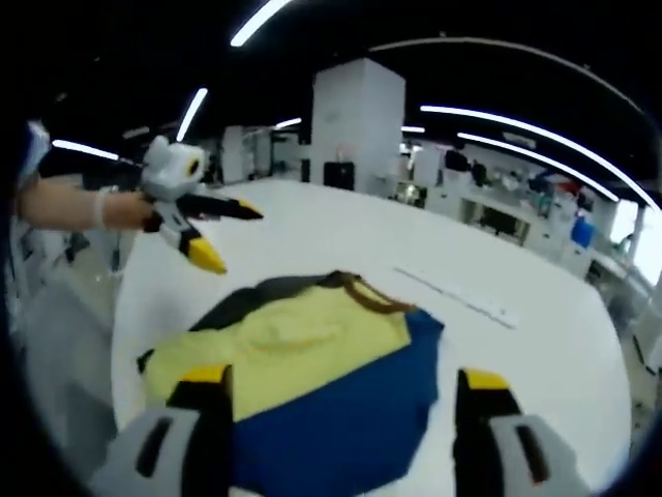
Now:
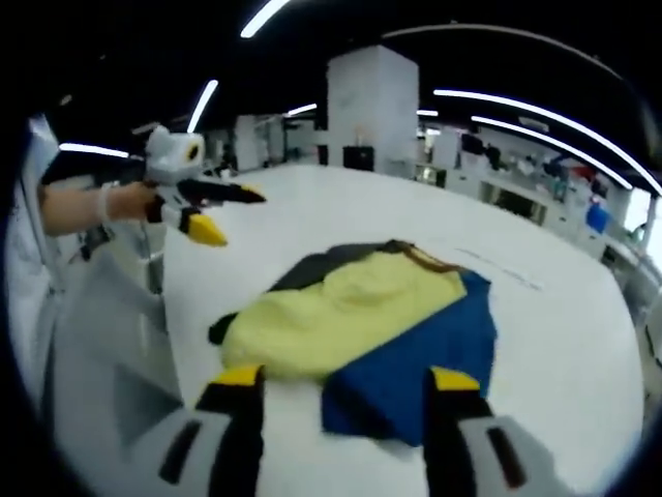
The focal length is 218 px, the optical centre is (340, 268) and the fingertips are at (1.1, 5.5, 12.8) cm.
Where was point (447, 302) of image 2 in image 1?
[385, 351]
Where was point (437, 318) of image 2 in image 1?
[369, 370]
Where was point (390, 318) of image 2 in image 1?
[309, 368]
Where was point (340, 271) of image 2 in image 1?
[264, 310]
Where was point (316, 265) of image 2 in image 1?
[240, 302]
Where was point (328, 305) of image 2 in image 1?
[238, 351]
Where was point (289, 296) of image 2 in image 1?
[200, 338]
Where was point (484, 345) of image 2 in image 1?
[416, 411]
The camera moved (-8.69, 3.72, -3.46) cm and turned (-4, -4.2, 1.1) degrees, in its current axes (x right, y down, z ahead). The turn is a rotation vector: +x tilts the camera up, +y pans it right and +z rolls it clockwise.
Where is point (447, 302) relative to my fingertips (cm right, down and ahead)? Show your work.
Same point in image 1: (385, 351)
Lens distortion: too large to triangulate
Estimated depth ≈ 29.9 cm
Right of the camera ≈ 16.1 cm
Down from the camera ≈ 5.2 cm
From the fingertips = (right, down, depth) - fingertips = (16.1, 5.2, 29.9) - (1.1, 5.5, 12.8) = (15.0, -0.3, 17.1) cm
Would the fingertips close on that exact spot? no
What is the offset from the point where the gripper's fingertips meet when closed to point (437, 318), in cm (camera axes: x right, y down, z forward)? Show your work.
Same point in image 1: (369, 370)
Lens distortion: too large to triangulate
Estimated depth ≈ 25.1 cm
Right of the camera ≈ 12.2 cm
Down from the camera ≈ 6.3 cm
From the fingertips = (right, down, depth) - fingertips = (12.2, 6.3, 25.1) - (1.1, 5.5, 12.8) = (11.1, 0.8, 12.3) cm
Would the fingertips close on that exact spot? no
